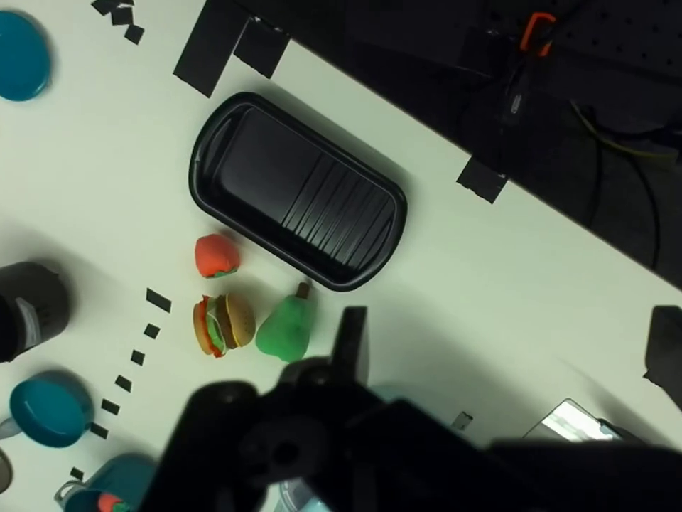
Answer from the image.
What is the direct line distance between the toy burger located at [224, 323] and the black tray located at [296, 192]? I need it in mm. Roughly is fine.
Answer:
Best guess: 187 mm.
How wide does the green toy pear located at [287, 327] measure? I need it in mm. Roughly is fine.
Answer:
Somewhere near 55 mm.
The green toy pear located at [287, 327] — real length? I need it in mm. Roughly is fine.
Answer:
It measures roughly 100 mm.
